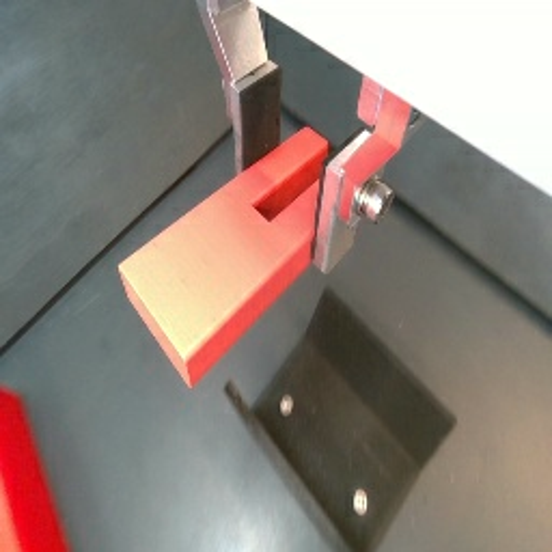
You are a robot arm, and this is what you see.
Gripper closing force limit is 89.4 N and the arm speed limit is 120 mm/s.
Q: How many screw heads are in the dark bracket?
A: Two screw heads.
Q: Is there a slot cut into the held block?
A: Yes, the held block has a slot cut into one end.
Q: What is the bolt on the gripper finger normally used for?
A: It is normally used to fasten parts together.
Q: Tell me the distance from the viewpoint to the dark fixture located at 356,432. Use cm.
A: around 26.5 cm
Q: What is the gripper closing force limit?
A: The gripper closing force limit is 89.4 N.
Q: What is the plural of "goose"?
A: The plural of "goose" is "geese".
